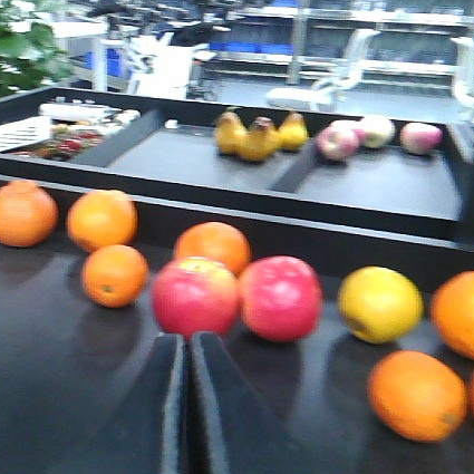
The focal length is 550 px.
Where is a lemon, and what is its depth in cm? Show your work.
Location: (380, 305)
Endpoints: (360, 269), (399, 337)
Size in pixels = √((399 − 360)² + (337 − 269)²) = 78 px
True size ≈ 8.3 cm
Depth = focal length × true size ÷ size in pixels = 550 × 8.3 ÷ 78 = 58.5 cm
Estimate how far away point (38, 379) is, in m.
0.53
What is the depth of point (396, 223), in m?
0.82
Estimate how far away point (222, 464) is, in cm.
7.0
